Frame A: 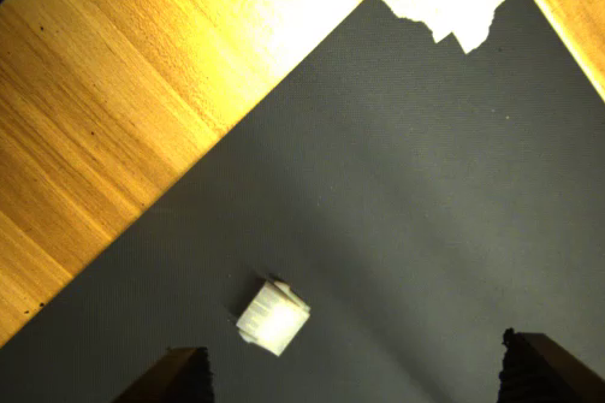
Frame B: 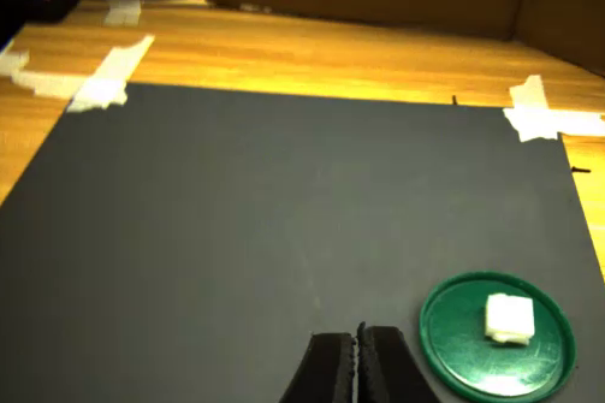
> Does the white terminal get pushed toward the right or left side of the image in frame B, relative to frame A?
Right
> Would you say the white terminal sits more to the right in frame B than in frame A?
Yes
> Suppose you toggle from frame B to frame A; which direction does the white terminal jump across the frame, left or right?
Left
